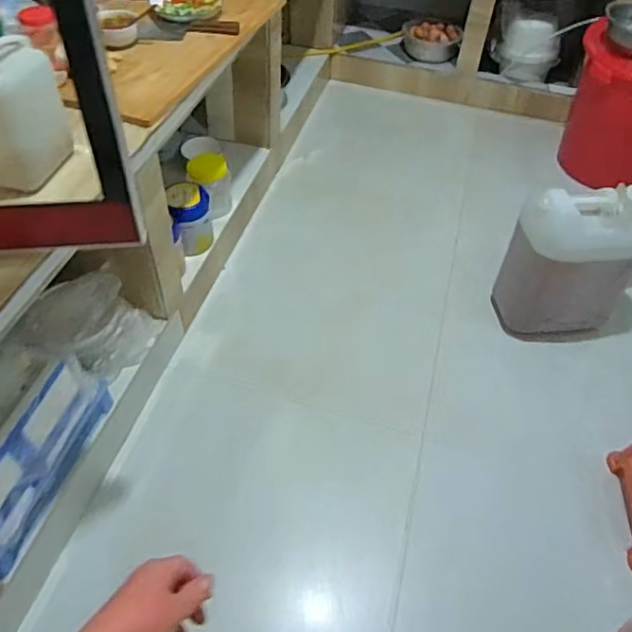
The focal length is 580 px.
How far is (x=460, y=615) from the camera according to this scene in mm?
1214

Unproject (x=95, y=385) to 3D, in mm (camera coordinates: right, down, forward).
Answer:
(-465, 141, 1273)

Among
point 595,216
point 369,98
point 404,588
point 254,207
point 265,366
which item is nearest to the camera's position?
point 404,588

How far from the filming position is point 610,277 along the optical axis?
145.3 centimetres

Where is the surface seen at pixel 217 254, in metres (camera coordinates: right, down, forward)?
(-0.285, -0.181, 1.682)

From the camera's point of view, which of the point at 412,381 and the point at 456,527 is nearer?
the point at 456,527

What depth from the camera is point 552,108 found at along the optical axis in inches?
85.22

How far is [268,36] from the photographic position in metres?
1.617

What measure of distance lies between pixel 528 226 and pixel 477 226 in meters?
0.803

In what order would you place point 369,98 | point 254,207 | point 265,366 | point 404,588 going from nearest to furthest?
point 404,588
point 265,366
point 254,207
point 369,98

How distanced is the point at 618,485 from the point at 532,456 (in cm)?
19.3

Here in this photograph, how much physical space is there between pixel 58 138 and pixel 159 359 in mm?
647

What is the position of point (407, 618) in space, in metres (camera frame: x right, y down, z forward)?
(0.179, 0.579, 1.217)

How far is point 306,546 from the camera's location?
1.357m

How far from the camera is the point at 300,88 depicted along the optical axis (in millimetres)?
2193

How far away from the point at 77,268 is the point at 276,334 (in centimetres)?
60.4

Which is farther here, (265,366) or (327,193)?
(327,193)

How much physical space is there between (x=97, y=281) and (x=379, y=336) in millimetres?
766

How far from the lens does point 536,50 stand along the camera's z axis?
7.224 feet

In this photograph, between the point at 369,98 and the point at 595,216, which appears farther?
the point at 369,98

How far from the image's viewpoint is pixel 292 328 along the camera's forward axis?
1.705m

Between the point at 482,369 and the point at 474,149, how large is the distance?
40.35 inches

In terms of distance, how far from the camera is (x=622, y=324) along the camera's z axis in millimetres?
1665
